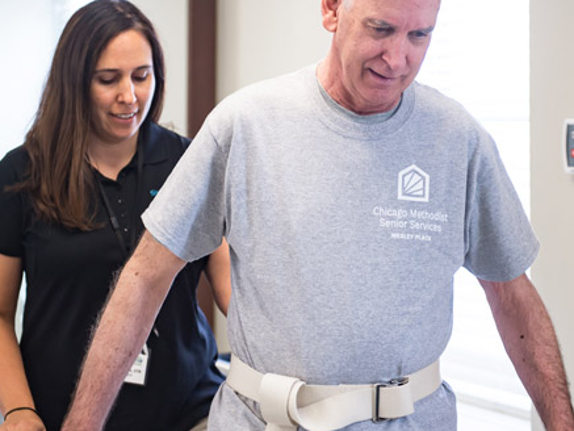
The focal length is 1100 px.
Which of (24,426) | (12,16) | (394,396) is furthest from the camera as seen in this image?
(12,16)

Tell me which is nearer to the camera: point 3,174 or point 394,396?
point 394,396

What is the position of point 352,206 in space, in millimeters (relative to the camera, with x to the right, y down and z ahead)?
(91, -12, 1523)

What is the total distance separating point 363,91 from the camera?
4.92 feet

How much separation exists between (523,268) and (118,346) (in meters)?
0.62

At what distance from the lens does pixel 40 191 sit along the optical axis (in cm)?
202

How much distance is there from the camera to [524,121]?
3287mm

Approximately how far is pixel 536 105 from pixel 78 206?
1400 mm

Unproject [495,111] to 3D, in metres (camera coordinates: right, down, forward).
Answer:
(0.65, -0.32, 3.39)

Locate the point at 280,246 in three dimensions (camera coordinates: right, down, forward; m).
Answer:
(-0.01, 0.04, 1.53)

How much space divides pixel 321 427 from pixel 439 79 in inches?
90.8

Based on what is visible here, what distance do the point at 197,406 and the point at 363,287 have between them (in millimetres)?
728

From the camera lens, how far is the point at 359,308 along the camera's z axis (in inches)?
59.3

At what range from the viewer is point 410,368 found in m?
1.55

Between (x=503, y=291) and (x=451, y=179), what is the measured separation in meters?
0.24

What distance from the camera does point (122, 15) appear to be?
2.12 m

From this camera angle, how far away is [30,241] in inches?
80.0

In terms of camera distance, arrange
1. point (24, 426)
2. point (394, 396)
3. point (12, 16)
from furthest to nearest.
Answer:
1. point (12, 16)
2. point (24, 426)
3. point (394, 396)

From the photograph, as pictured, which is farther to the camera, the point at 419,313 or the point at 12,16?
the point at 12,16

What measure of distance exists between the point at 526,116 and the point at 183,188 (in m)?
1.92

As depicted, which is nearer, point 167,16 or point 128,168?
point 128,168

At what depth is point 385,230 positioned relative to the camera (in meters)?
1.52

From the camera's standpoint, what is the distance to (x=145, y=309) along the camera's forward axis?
1651 mm
